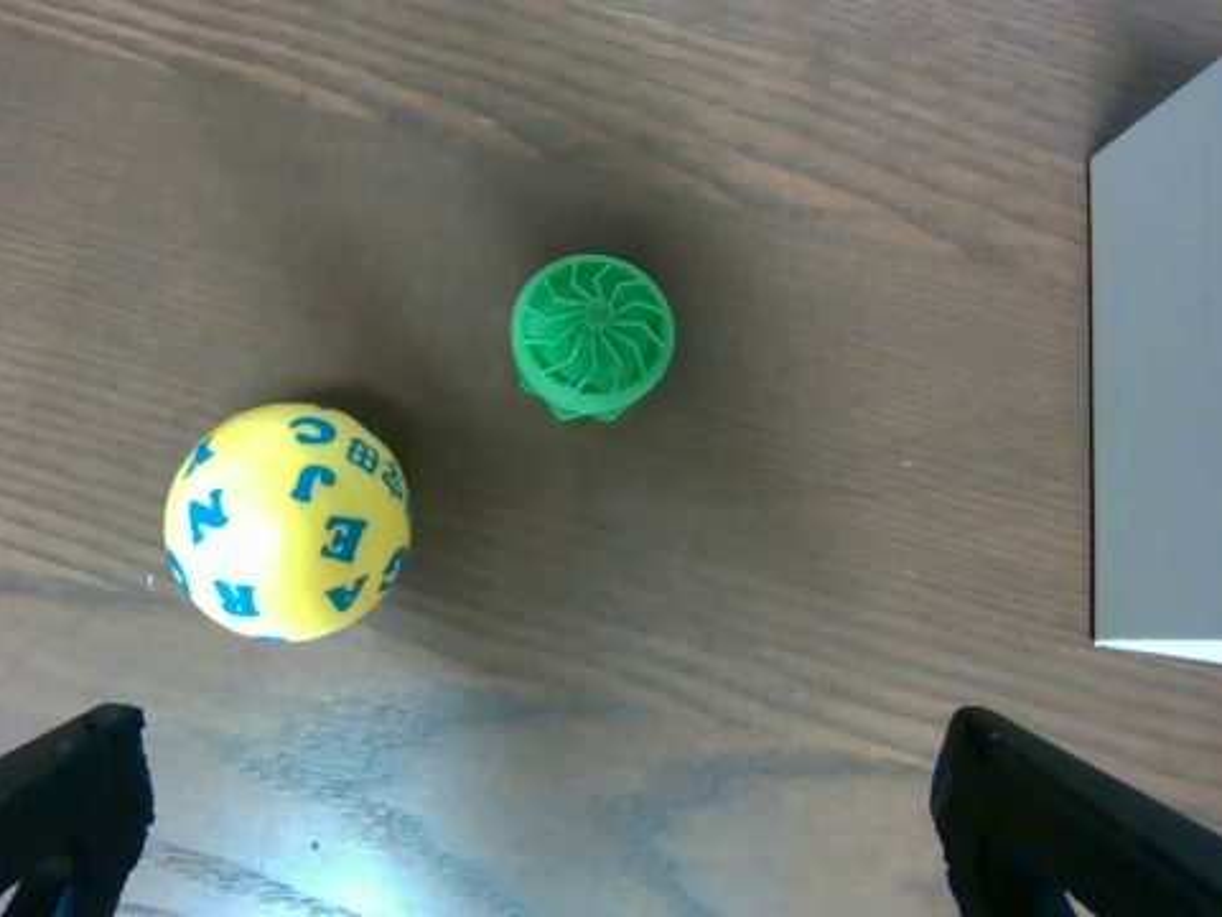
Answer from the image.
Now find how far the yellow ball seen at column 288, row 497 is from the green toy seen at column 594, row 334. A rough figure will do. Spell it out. Eleven centimetres
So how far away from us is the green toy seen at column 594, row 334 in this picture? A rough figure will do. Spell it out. Twenty-six centimetres
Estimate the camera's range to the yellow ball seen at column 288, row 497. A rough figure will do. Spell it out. Twenty centimetres
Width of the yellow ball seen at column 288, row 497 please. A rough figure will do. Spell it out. Six centimetres
